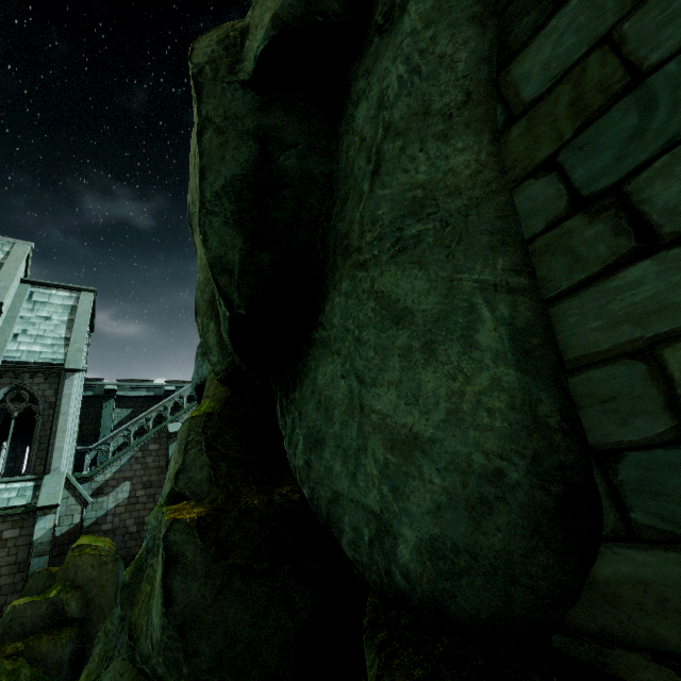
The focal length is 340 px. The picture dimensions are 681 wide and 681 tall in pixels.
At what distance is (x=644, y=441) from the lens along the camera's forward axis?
5.47 feet

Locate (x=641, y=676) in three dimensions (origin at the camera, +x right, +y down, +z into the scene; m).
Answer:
(1.41, 1.57, 1.60)

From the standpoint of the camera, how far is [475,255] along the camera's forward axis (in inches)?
95.3

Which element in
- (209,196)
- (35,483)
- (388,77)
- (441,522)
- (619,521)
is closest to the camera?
(619,521)

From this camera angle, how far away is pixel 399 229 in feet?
9.55

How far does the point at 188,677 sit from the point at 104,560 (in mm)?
13201

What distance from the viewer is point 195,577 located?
4.16 metres

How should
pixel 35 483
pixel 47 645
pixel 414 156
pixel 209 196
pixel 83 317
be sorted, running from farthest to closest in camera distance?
1. pixel 83 317
2. pixel 35 483
3. pixel 47 645
4. pixel 209 196
5. pixel 414 156

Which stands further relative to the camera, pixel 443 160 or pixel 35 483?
pixel 35 483

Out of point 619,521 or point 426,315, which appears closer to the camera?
point 619,521

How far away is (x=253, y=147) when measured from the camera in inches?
156

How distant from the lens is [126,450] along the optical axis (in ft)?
60.0

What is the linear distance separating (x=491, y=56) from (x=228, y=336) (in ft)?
10.8

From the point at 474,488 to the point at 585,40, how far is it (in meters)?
2.82

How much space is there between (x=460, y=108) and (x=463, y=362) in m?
2.02

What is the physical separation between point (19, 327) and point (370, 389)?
75.8 ft

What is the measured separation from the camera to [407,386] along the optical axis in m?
2.59

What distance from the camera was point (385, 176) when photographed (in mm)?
3020

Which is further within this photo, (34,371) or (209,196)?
(34,371)

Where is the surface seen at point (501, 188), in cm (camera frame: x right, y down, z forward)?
(114, -107, 241)

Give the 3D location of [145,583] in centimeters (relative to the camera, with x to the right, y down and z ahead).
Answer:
(-306, 382, 534)

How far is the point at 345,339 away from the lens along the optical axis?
318 cm

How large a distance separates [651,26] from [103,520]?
74.4ft
